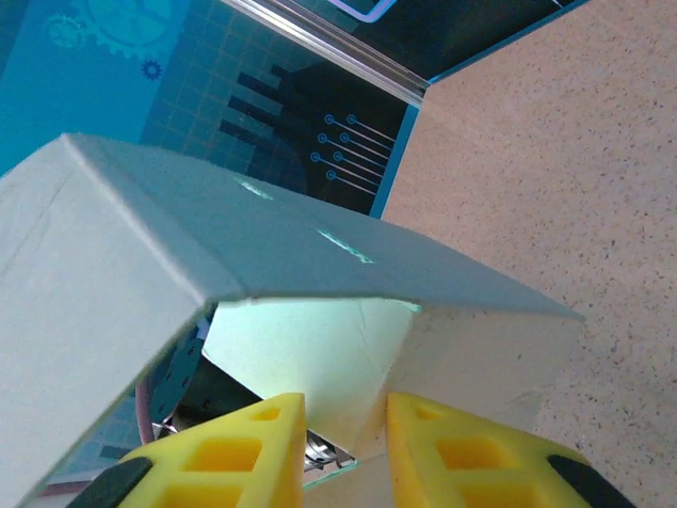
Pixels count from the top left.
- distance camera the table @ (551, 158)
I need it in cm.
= 41.4
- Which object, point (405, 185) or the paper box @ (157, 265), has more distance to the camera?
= point (405, 185)
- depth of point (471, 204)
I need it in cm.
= 50.6
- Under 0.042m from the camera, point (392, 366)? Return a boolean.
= false
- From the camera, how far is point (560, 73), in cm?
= 44.5
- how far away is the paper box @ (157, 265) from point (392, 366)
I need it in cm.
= 5.4
